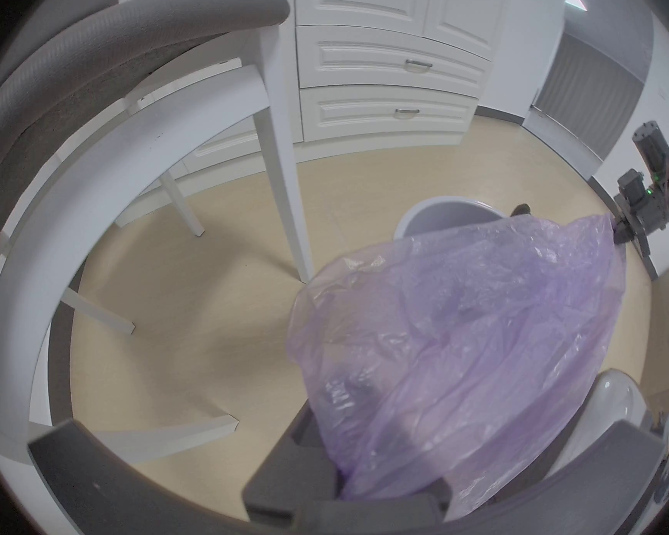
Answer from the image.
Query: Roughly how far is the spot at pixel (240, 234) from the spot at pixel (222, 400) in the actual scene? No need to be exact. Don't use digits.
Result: Four hundred one millimetres.
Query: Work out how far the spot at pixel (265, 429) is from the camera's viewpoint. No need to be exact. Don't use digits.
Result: Two hundred eighty-nine millimetres.
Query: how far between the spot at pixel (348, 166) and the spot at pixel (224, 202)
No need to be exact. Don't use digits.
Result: Four hundred forty-two millimetres.
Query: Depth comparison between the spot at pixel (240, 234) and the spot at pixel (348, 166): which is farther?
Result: The spot at pixel (348, 166).
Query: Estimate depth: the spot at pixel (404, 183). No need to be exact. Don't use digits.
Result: Six hundred twenty-one millimetres.
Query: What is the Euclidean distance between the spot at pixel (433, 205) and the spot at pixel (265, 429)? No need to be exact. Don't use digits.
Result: Four hundred fifty millimetres.
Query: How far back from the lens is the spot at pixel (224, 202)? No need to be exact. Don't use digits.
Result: Five hundred eighty-six millimetres.
